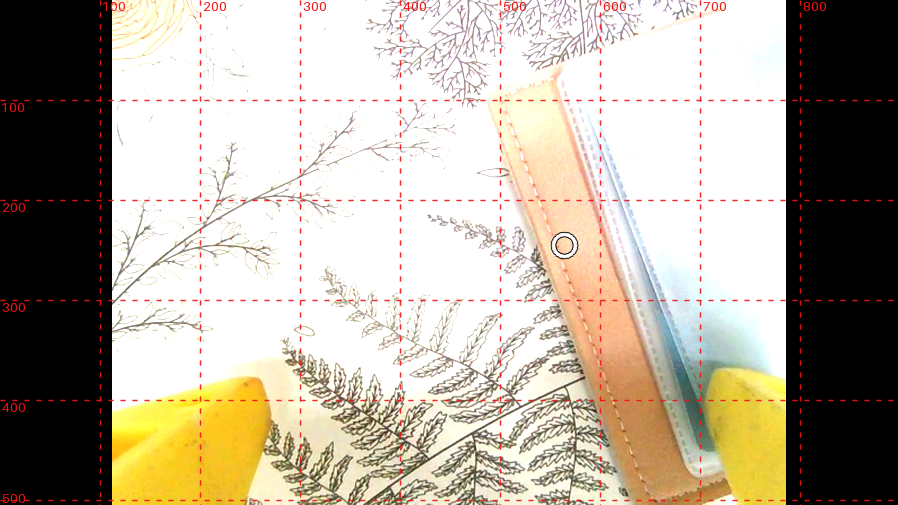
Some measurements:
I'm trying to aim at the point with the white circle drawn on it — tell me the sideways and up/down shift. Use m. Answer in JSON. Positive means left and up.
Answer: {"left_m": -0.019, "up_m": 0.024}
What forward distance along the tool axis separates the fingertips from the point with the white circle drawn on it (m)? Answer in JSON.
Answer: {"value_m": 0.023}
